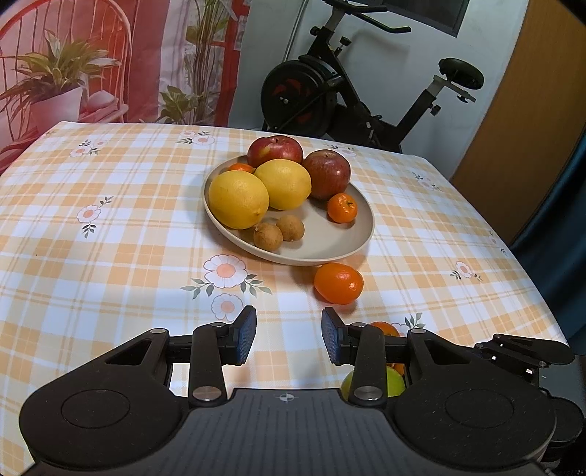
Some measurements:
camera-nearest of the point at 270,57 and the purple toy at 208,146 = Not found.
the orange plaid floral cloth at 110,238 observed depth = 0.24 m.
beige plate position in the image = 341,244
